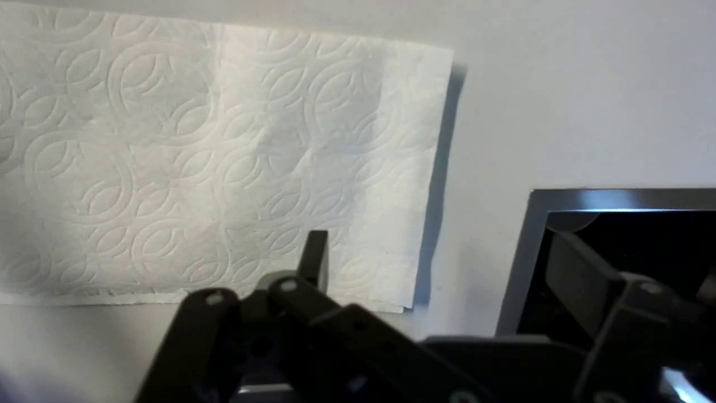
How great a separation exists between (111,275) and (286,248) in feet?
0.38

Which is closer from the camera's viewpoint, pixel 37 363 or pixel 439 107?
pixel 439 107

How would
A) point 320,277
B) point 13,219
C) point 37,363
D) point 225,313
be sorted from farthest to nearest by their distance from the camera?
point 37,363 → point 13,219 → point 320,277 → point 225,313

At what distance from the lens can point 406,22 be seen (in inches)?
8.94

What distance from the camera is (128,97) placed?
0.23 meters

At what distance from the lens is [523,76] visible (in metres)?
0.25

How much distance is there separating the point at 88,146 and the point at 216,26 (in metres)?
0.10

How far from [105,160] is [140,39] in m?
0.07

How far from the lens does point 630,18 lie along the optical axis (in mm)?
239

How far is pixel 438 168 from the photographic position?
27.0cm

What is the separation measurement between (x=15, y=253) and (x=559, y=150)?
1.165 ft

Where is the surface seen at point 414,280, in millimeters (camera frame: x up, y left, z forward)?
(-58, -40, 306)

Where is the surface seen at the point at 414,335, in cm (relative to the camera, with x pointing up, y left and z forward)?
(-10.8, -4.3, 33.4)

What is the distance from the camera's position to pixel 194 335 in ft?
0.31

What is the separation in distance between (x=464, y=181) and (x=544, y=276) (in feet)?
0.36

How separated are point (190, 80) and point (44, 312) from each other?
0.20 m

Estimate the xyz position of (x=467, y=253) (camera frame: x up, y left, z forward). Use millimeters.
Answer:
(-37, -79, 304)

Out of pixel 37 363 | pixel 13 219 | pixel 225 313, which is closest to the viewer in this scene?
pixel 225 313

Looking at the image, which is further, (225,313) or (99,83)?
(99,83)

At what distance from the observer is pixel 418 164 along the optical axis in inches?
10.07

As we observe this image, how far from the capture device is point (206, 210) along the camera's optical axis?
0.848ft

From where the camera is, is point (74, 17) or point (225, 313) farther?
point (74, 17)

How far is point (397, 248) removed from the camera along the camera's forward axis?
0.29 meters
